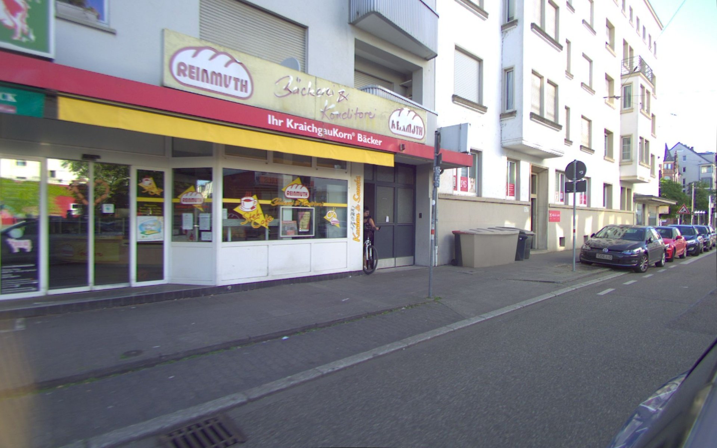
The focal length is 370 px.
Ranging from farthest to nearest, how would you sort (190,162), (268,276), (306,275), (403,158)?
(403,158), (306,275), (268,276), (190,162)

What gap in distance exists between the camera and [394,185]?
10.8 meters

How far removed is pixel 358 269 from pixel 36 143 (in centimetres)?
658

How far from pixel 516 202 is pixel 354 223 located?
838 centimetres

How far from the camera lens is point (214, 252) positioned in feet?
22.8

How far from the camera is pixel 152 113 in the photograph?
525 cm

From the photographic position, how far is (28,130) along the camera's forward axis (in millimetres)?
5802

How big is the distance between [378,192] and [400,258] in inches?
80.4

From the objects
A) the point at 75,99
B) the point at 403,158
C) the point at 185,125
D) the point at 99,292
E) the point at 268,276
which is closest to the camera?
the point at 75,99

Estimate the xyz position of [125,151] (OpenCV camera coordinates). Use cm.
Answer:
(-410, -117, 665)

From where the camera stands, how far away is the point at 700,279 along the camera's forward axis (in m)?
9.50

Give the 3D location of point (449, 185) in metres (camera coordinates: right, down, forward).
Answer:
(3.05, -1.04, 11.79)

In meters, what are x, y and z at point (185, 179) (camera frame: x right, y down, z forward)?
(-5.04, -1.16, 11.10)

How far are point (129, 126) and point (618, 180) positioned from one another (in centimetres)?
2708

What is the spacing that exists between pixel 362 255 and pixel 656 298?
6316 millimetres

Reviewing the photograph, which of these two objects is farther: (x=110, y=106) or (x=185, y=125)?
(x=185, y=125)

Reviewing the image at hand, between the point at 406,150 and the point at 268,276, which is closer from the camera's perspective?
the point at 268,276

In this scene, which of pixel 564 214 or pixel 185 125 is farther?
pixel 564 214

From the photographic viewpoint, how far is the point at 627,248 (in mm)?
11537

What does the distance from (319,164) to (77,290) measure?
16.5 feet

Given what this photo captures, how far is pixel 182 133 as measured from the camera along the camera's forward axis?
5481 mm

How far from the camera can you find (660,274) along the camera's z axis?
10559mm

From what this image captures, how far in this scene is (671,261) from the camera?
14359 millimetres
